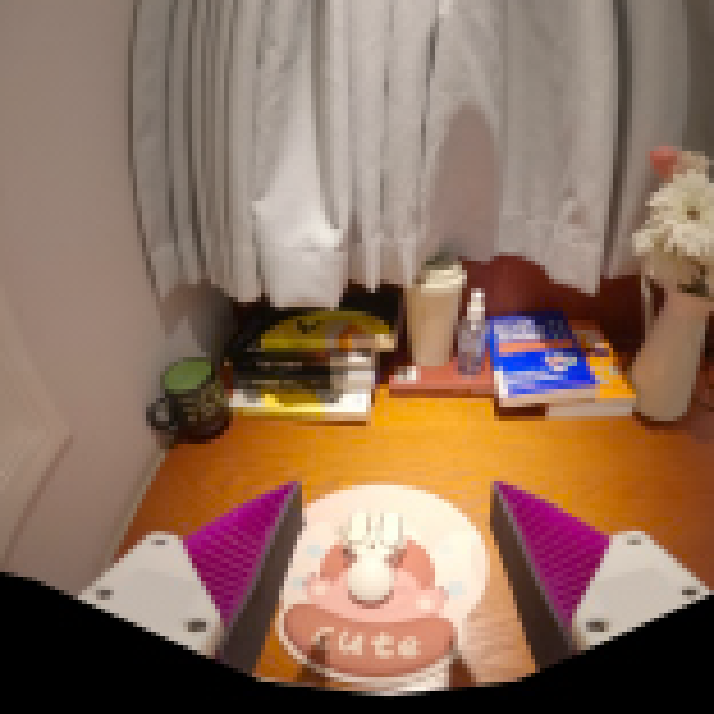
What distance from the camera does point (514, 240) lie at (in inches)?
22.69

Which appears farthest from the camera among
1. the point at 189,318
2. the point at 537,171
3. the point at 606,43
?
the point at 189,318

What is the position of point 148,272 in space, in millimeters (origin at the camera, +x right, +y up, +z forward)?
(-294, 113, 498)

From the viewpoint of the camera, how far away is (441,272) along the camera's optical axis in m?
0.526

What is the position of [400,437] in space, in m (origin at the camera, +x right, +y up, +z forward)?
(0.058, -0.110, 0.541)

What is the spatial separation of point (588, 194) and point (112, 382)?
2.074 feet

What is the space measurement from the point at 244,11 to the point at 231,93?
0.341 ft

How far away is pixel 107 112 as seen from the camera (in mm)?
346

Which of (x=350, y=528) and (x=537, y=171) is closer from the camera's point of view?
(x=350, y=528)

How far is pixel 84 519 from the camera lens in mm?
362

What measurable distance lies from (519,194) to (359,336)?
0.328 meters

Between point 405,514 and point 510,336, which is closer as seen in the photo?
point 405,514

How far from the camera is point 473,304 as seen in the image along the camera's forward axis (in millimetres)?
532

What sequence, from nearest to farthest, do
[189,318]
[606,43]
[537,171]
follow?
[606,43], [537,171], [189,318]

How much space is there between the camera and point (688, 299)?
0.384 metres

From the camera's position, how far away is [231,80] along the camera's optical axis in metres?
0.348

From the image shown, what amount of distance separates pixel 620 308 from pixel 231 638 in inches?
30.88

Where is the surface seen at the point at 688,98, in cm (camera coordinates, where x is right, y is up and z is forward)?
(47.6, 37.2, 32.3)

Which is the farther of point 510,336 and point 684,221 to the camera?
point 510,336

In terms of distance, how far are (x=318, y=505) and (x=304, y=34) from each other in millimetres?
551

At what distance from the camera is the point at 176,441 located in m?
0.559

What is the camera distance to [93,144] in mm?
342

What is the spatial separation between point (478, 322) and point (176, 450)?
479 millimetres
